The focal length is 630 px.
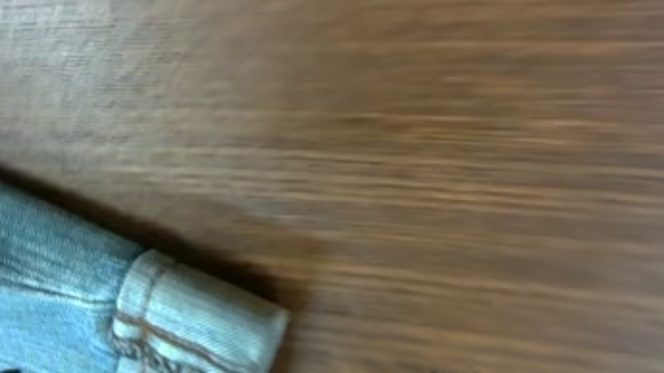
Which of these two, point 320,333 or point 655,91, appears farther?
point 320,333

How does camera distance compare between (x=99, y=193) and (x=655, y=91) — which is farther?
(x=99, y=193)

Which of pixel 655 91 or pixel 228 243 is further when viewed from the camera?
pixel 228 243

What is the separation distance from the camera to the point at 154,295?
0.136m

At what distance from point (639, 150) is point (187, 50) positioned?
9.2 cm

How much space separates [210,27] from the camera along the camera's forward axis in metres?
0.132

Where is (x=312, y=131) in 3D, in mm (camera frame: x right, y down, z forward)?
(-5, -12, 134)

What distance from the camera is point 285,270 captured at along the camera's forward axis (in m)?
0.142

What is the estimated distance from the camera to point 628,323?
133 millimetres

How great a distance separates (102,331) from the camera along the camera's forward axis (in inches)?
5.68

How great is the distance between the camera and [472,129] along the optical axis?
0.422 feet

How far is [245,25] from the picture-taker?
0.131 meters

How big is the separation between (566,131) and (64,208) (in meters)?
0.114

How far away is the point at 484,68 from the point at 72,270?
0.102 m

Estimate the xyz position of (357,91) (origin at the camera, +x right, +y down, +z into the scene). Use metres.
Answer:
(0.005, -0.020, 0.131)

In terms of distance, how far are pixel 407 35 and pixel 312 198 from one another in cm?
3.9

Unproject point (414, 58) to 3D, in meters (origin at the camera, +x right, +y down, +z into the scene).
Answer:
(0.016, -0.025, 0.127)

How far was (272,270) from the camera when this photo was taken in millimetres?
143

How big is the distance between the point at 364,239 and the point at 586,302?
4.5 cm

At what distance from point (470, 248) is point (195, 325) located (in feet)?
0.199

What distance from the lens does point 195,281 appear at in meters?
0.138
